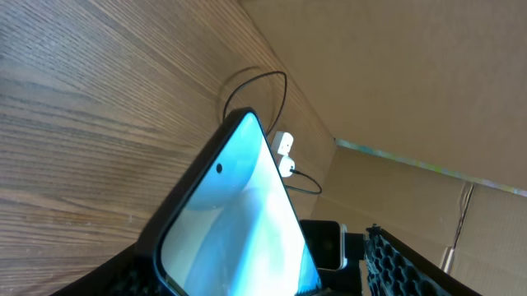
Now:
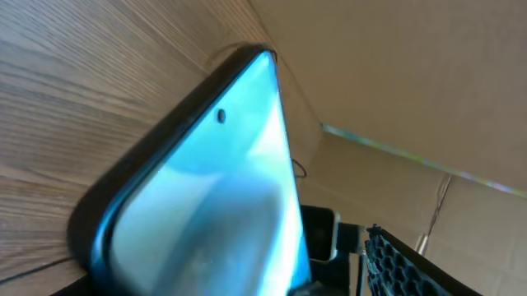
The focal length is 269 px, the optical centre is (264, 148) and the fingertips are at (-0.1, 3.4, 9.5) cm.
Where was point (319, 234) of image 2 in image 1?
[328, 245]
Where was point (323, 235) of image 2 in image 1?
[331, 246]
